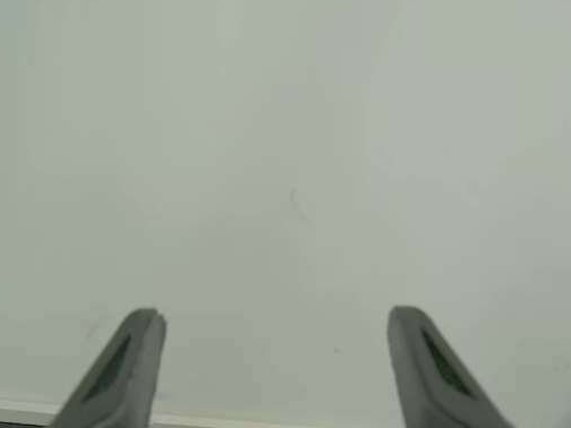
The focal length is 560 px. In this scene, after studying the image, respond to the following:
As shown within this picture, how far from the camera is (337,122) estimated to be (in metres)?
0.510

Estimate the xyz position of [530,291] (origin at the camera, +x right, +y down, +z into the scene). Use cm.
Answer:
(25.7, 8.3, 60.1)

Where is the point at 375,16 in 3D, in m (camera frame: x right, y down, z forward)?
(0.072, -0.164, 0.475)

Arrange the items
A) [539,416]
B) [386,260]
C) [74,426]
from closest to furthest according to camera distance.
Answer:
[74,426], [386,260], [539,416]

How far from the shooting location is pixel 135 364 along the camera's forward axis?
0.087 metres

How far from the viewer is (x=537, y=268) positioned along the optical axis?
58.9 centimetres

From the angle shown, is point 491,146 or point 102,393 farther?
point 491,146

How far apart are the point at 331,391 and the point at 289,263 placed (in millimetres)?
180

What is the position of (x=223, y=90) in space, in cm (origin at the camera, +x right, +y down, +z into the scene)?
(-5.6, -10.8, 49.1)

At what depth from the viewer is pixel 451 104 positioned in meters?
0.511

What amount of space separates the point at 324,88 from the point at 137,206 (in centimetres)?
20.7

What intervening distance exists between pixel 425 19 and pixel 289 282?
0.910 feet

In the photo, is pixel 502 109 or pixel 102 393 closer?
pixel 102 393

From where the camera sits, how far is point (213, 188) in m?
0.528

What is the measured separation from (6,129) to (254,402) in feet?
1.301

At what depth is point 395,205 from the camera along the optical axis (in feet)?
1.797

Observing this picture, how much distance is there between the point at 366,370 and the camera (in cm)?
63.3

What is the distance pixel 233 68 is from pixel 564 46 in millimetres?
286

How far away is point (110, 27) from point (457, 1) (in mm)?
288

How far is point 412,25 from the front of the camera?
18.91 inches

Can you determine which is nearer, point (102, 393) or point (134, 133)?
point (102, 393)

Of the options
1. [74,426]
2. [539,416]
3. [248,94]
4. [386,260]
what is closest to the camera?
[74,426]

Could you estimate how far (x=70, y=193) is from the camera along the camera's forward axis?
1.707 feet
